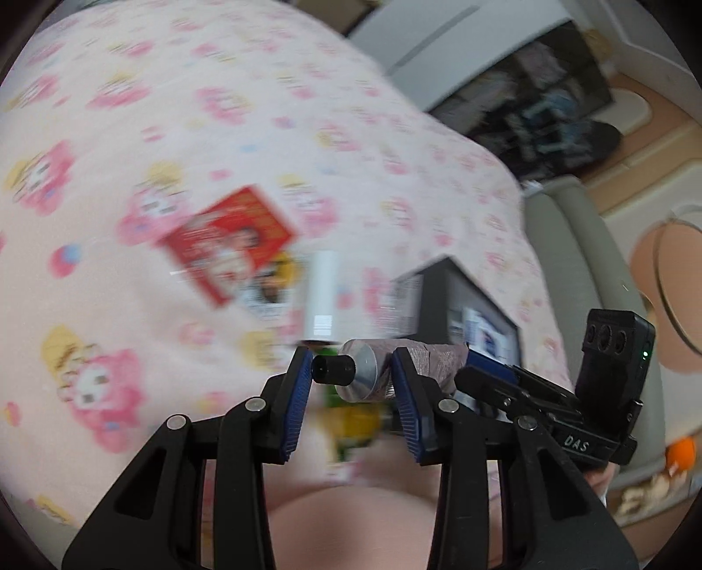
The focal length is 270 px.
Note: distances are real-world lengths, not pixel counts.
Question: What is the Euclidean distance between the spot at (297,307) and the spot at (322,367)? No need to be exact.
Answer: Straight line: 16 centimetres.

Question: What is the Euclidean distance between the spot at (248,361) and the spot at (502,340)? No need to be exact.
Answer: Straight line: 46 centimetres.

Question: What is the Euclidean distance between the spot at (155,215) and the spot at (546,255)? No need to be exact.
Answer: Straight line: 131 centimetres.

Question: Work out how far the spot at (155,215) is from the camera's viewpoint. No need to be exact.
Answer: Estimated at 20 centimetres.

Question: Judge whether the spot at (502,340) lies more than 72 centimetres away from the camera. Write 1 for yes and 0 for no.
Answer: 0

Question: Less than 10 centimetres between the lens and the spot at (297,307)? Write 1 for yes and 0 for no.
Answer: 0

